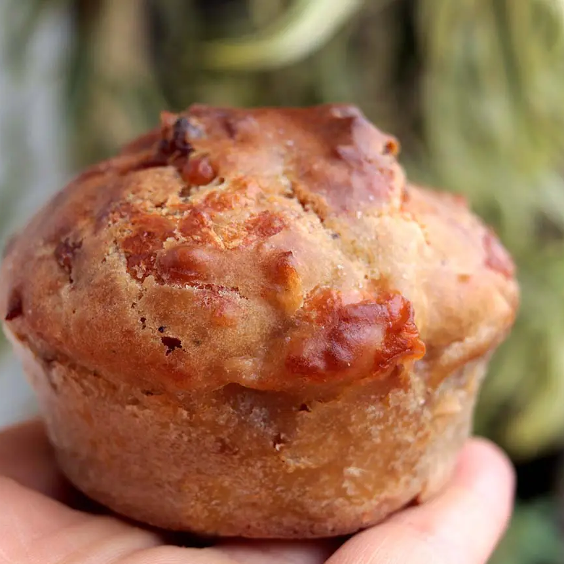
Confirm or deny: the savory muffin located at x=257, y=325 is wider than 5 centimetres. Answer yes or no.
Yes

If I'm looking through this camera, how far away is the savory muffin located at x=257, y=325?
14.0 centimetres

